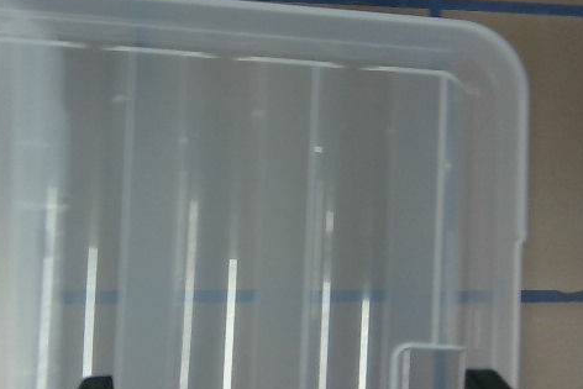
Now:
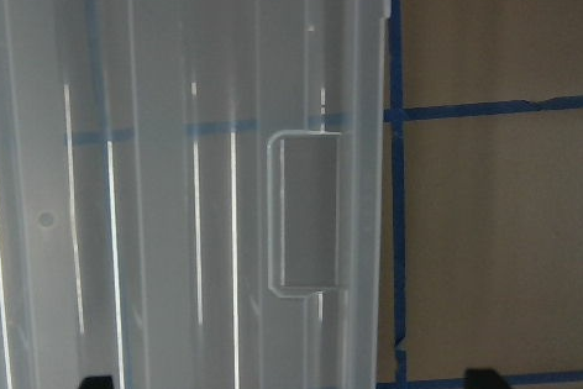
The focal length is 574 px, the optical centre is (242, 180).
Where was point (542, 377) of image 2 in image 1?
out of view
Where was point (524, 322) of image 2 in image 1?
out of view
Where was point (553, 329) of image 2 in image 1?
out of view
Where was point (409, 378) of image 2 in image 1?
out of view
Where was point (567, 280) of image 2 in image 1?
out of view
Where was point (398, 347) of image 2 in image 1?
out of view
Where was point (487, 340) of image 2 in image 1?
out of view
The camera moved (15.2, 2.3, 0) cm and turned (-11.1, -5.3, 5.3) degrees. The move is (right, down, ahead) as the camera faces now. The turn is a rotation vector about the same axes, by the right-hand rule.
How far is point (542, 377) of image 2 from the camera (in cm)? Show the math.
In image 1: out of view, so can't triangulate
Estimated depth ≈ 48.6 cm
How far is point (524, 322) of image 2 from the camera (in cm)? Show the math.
In image 1: out of view, so can't triangulate
Estimated depth ≈ 47.9 cm
